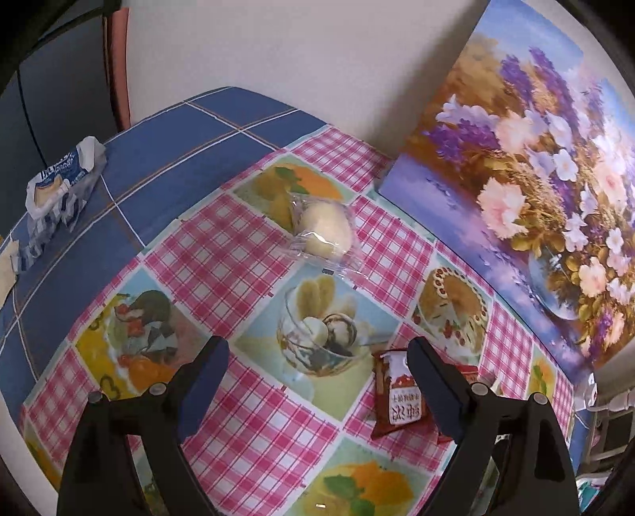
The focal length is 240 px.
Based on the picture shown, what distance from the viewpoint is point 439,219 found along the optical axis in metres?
0.299

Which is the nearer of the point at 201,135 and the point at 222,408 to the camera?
the point at 222,408

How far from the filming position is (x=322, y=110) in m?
0.393

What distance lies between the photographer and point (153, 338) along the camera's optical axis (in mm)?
176

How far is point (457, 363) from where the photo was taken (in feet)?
0.750

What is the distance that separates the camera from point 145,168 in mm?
261

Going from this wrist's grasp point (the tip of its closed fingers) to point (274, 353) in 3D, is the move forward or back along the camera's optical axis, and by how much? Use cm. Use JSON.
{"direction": "forward", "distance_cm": 6.8}

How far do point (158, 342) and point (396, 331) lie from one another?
8.95 inches

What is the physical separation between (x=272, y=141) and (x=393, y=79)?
228mm

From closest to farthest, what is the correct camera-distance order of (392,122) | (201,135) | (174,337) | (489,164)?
(174,337) → (489,164) → (201,135) → (392,122)

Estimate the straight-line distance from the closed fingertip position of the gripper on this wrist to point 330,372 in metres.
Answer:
0.089

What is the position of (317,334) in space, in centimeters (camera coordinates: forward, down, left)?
(21.4, 5.6, -0.1)

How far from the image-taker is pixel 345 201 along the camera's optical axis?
30.0 centimetres

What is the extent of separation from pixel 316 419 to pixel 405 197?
289 mm

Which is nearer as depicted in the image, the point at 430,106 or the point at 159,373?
the point at 159,373

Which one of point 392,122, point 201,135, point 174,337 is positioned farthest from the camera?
point 392,122

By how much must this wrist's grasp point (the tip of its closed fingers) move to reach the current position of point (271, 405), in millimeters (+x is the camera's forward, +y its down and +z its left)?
(46, 74, 37)

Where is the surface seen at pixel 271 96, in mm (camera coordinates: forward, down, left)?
(421, -381, 98)

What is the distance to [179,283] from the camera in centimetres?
20.6

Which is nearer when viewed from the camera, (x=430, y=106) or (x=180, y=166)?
(x=430, y=106)

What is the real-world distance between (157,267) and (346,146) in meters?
0.337

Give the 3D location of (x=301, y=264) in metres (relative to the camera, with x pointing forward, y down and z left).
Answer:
(0.245, -0.008, 0.015)

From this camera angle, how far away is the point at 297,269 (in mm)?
242

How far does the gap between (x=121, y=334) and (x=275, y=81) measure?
0.520 meters

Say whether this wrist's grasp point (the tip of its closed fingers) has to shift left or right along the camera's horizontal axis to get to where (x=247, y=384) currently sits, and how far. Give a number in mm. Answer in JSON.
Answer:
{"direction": "left", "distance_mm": 56}

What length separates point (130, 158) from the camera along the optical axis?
26.5cm

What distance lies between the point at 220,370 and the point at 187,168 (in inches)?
11.48
